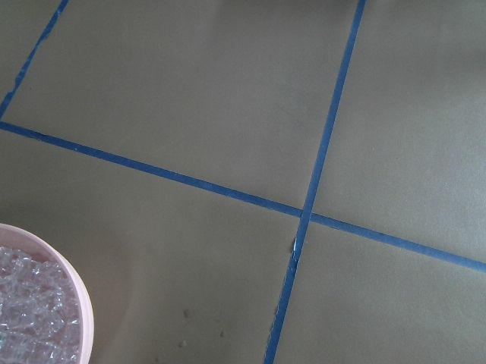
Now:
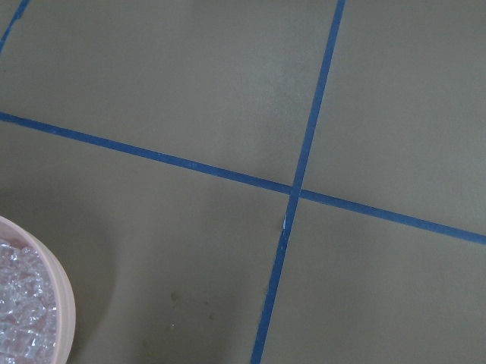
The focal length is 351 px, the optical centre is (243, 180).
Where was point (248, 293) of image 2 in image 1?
[258, 313]
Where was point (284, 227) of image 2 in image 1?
[294, 249]
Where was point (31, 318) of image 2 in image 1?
[50, 331]
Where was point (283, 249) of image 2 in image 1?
[293, 270]
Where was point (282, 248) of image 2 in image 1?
[292, 269]
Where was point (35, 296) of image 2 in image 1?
[54, 309]
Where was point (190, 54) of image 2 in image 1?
[209, 79]
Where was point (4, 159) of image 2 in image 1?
[27, 174]
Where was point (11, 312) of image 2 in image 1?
[31, 324]
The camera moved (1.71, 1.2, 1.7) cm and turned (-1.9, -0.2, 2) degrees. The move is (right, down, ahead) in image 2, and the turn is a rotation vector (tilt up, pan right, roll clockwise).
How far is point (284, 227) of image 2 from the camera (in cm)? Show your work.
Match in image 1: (294, 249)
Lens distortion: small
Corrected for the turn = (294, 249) rotated by (1.9, 0.2, -2) degrees = (297, 235)
Disparity in x = 297 - 284 = 13 px
Pixels from centre = 297 - 243 = 54 px
Depth = (focal length * move right - pixels from centre * move ahead) / disparity = (351 * 1.71 - 54 * 1.7) / 13 = (600.21 - 91.8) / 13 = 508.41 / 13 = 39.1 cm
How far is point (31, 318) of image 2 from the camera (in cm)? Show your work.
Match in image 1: (50, 331)
Lens distortion: small
Corrected for the turn = (50, 331) rotated by (1.9, 0.2, -2) degrees = (59, 324)
Disparity in x = 59 - 31 = 28 px
Pixels from centre = 59 - 243 = -184 px
Depth = (focal length * move right - pixels from centre * move ahead) / disparity = (351 * 1.71 - (-184) * 1.7) / 28 = (600.21 - (-312.8)) / 28 = 913.01 / 28 = 32.6 cm
